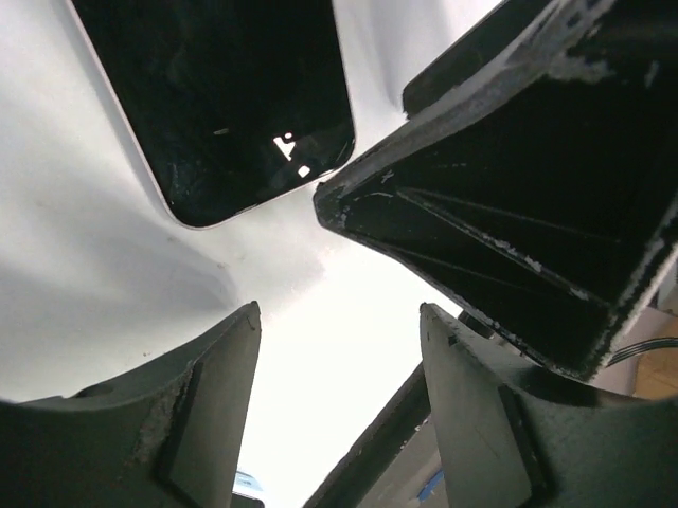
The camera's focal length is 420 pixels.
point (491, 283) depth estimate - 9.5 centimetres
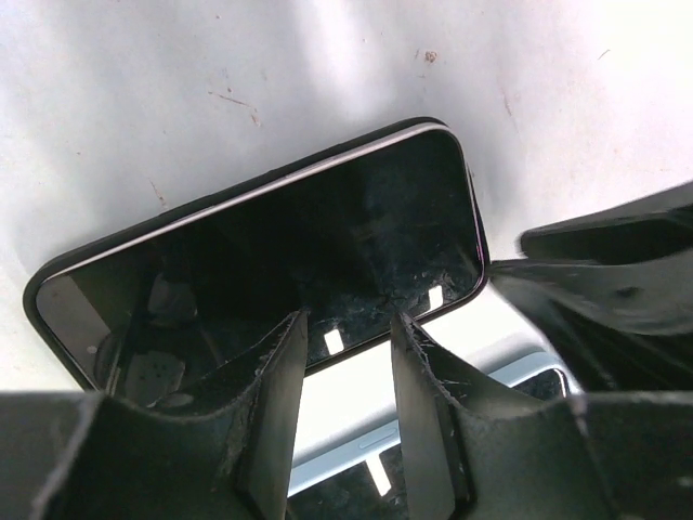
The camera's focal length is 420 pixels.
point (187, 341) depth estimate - 14.8 centimetres
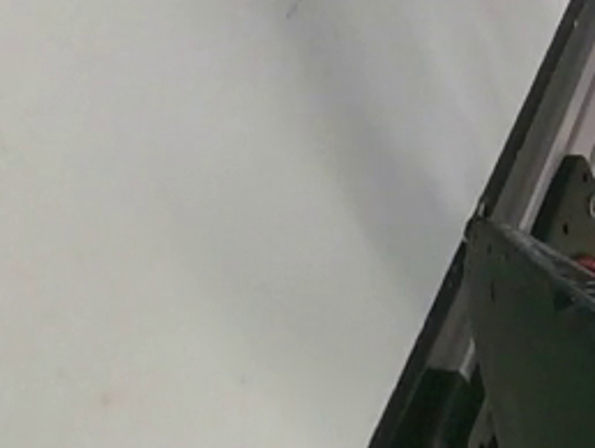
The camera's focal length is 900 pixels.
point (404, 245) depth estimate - 42.2 centimetres
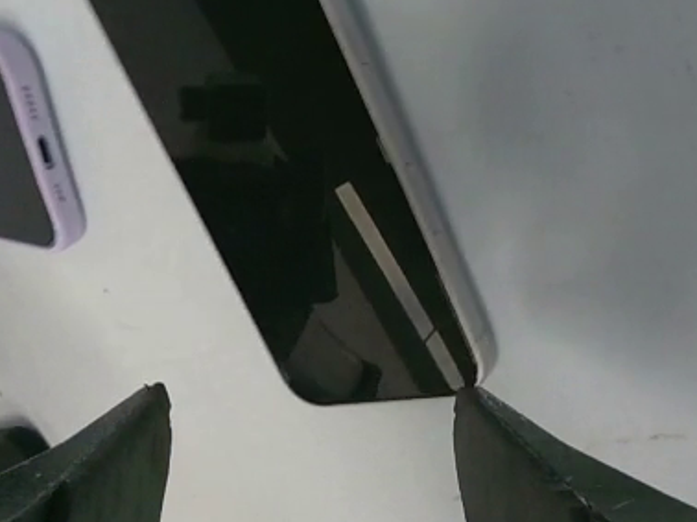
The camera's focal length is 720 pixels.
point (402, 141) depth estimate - 16.4 centimetres
